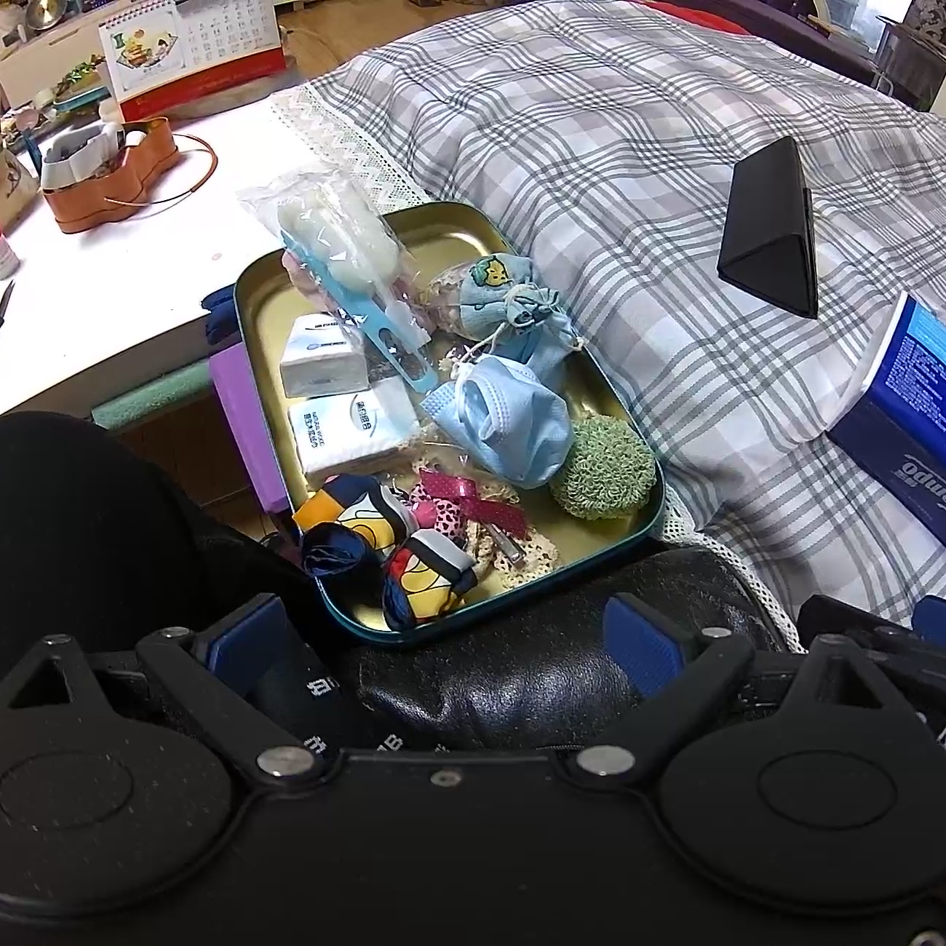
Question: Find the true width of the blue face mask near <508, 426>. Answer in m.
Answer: Close to 0.070 m.

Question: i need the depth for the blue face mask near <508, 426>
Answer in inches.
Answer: 9.5 in or so.

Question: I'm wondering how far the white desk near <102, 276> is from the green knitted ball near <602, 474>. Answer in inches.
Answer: Around 19.6 in, point to point.

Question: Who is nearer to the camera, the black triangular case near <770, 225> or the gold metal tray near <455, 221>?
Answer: The black triangular case is in front.

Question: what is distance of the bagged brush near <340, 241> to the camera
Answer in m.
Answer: About 0.295 m from the camera.

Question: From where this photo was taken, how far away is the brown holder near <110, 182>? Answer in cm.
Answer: About 43.8 cm from the camera.

